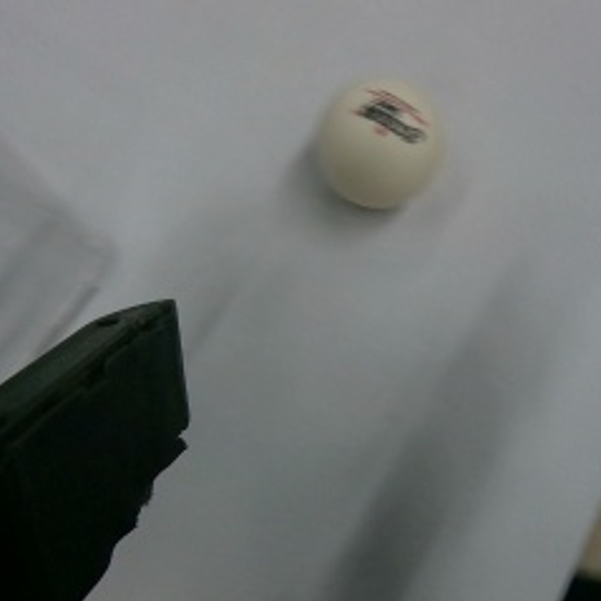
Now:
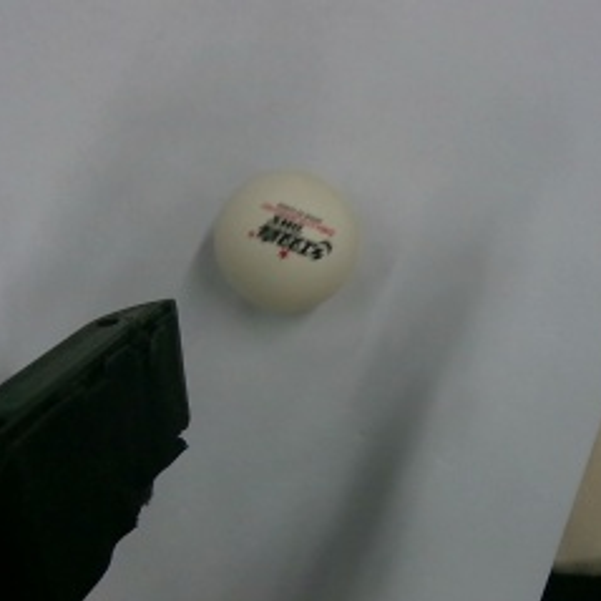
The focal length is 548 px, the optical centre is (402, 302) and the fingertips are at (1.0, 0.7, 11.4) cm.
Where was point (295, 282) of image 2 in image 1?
[387, 163]
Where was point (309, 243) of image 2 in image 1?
[406, 127]
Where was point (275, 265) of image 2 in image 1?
[372, 142]
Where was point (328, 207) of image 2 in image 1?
[424, 103]
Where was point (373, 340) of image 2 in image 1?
[442, 267]
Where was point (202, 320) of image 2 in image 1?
[290, 222]
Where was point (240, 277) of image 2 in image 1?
[335, 162]
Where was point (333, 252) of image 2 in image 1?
[425, 141]
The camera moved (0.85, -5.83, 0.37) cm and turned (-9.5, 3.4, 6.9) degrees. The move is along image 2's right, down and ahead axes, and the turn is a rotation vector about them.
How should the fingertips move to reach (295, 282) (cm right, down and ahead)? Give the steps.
Same point in image 1: (387, 163)
Lens distortion: small
With the camera's turn undone = (387, 163) rotated by (9.5, -3.4, -6.9) degrees = (329, 65)
Shift in y = 65 - 282 = -217 px
Pixels from centre = 65 - 302 = -237 px
Depth = (focal length * move down - pixels from centre * move ahead) / shift = (548 * (-5.83) - (-237) * 0.37) / (-217) = (-3194.84 - (-87.69)) / (-217) = -3107.15 / (-217) = 14.3 cm
Right of the camera = (x - centre x) * depth / focal length = (295 - 402) * 14.3 / 548 = -2.8 cm
Down from the camera = (y - centre y) * depth / focal length = (282 - 302) * 14.3 / 548 = -0.5 cm
From the fingertips = (right, down, depth) - fingertips = (-2.8, -0.5, 14.3) - (1.0, 0.7, 11.4) = (-3.8, -1.2, 2.9) cm
If I closed now, would that point be between the fingertips? no
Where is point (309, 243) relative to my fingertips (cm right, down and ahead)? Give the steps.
Same point in image 1: (406, 127)
Lens distortion: small
With the camera's turn undone = (406, 127) rotated by (9.5, -3.4, -6.9) degrees = (344, 23)
Shift in y = 23 - 243 = -220 px
Pixels from centre = 23 - 302 = -279 px
Depth = (focal length * move down - pixels from centre * move ahead) / shift = (548 * (-5.83) - (-279) * 0.37) / (-220) = (-3194.84 - (-103.23)) / (-220) = -3091.61 / (-220) = 14.1 cm
Right of the camera = (x - centre x) * depth / focal length = (309 - 402) * 14.1 / 548 = -2.4 cm
Down from the camera = (y - centre y) * depth / focal length = (243 - 302) * 14.1 / 548 = -1.5 cm
From the fingertips = (right, down, depth) - fingertips = (-2.4, -1.5, 14.1) - (1.0, 0.7, 11.4) = (-3.4, -2.2, 2.7) cm
If I closed now, would that point be between the fingertips? no
